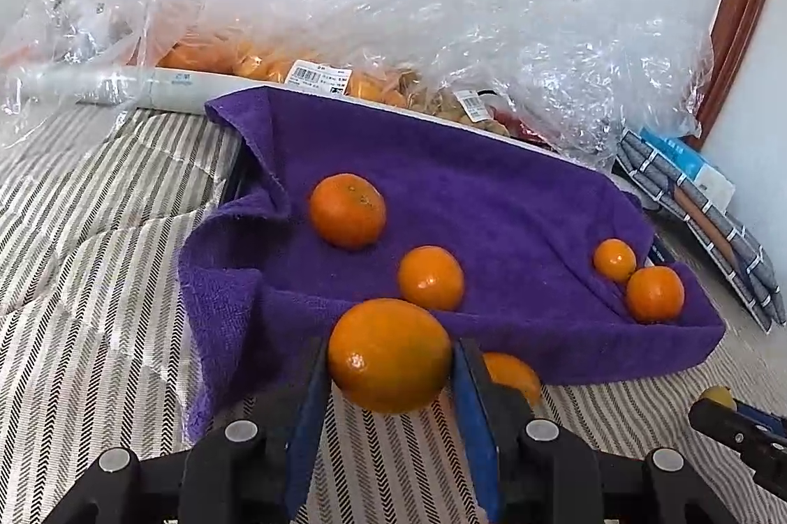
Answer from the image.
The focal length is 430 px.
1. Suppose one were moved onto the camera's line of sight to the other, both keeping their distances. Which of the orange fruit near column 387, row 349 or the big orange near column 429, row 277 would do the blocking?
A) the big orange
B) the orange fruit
B
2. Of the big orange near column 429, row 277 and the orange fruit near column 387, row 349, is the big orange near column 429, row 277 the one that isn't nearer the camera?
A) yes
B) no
A
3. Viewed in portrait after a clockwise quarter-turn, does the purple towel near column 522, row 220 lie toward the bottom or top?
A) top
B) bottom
B
